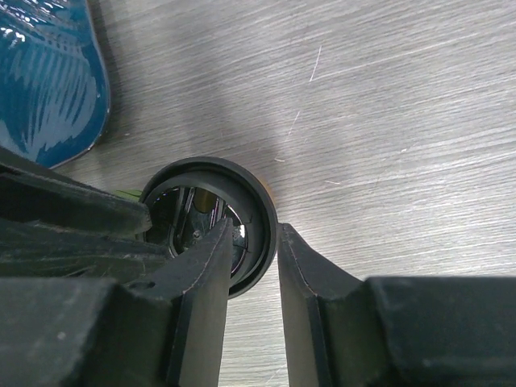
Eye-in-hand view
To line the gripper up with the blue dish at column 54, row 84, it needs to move 184 mm left.
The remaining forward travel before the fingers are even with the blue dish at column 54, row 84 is 175 mm.
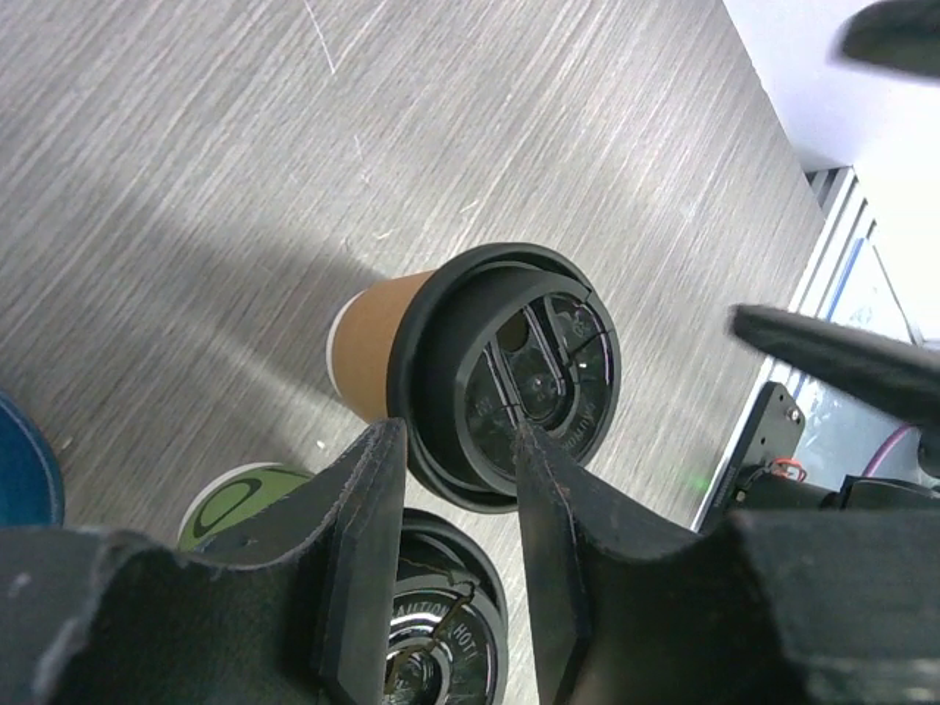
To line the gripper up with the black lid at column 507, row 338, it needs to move 14 mm right.
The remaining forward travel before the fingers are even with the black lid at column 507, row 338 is 33 mm.
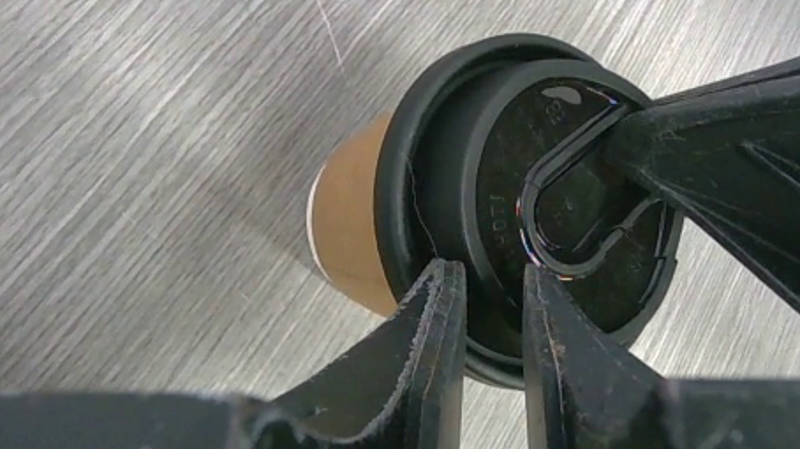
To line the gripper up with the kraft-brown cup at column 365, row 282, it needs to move 33 mm left.
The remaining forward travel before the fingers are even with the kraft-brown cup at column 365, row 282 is 15 mm.
